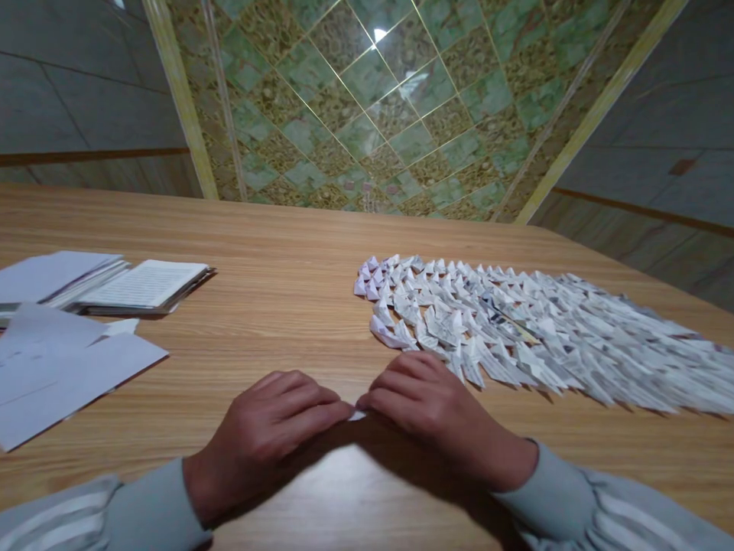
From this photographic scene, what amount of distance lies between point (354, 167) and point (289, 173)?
0.579 meters

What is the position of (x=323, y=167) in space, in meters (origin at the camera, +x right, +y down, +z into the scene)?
(-0.372, -1.201, 1.986)

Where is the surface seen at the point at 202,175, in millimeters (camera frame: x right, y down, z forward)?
(-1441, -1161, 2043)

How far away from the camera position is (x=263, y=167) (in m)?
2.038

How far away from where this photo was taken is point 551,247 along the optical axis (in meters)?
0.856

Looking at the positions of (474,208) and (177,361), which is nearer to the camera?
(177,361)

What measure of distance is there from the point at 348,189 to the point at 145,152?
140.7 centimetres

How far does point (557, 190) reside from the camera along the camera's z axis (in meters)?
2.218

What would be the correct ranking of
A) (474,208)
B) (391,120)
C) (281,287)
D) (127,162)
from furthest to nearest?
(474,208)
(391,120)
(127,162)
(281,287)

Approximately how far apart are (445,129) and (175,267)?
232.2cm

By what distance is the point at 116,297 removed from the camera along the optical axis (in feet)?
1.133

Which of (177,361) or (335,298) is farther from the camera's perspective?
(335,298)

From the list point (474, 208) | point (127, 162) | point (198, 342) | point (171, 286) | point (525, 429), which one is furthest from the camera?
point (474, 208)

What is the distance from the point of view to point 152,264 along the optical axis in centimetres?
43.5

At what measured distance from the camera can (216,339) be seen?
335 millimetres

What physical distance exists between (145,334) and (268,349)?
17.4 cm

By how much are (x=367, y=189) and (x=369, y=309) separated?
6.777 ft

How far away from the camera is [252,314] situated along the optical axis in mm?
392

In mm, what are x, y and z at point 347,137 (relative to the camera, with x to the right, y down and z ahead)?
(-165, -1484, 1914)

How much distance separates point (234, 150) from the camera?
185.7 centimetres

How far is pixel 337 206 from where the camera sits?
7.622 ft

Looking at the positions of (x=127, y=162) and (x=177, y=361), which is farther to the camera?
(x=127, y=162)

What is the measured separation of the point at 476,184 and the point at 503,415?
8.119ft
